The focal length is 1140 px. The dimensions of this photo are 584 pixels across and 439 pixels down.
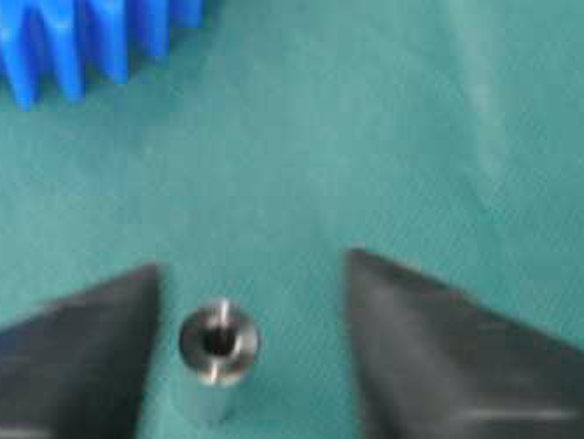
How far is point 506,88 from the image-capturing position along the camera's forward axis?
0.726 ft

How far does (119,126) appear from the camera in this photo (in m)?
0.211

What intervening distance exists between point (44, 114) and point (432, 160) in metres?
0.073

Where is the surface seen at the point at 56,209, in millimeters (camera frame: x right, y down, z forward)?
(-42, -2, 204)

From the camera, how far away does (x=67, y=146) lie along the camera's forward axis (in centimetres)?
20.8

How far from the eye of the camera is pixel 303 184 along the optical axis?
0.210 m

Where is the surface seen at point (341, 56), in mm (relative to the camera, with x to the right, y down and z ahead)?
(10, -31, 220)

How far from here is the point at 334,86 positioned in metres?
0.218

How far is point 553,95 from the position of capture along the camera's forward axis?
0.728ft

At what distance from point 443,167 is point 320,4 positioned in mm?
41

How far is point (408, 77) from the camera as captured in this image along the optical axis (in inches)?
8.67

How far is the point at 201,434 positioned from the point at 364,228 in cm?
4.8

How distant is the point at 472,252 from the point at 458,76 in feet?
0.118

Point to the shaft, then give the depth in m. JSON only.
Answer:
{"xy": [214, 362], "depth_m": 0.166}

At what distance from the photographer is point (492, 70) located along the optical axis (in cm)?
22.2
